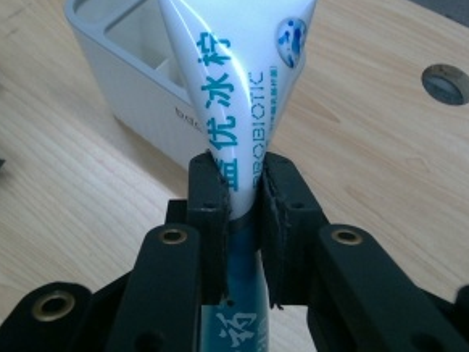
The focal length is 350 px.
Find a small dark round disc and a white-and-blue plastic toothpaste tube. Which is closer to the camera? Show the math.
Small dark round disc: at (448, 83), depth ≈ 33.5 cm
White-and-blue plastic toothpaste tube: at (232, 92), depth ≈ 8.2 cm
Depths: 8.2 < 33.5
Answer: white-and-blue plastic toothpaste tube
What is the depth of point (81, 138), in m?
0.30
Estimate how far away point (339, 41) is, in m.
0.35
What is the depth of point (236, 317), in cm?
9.7
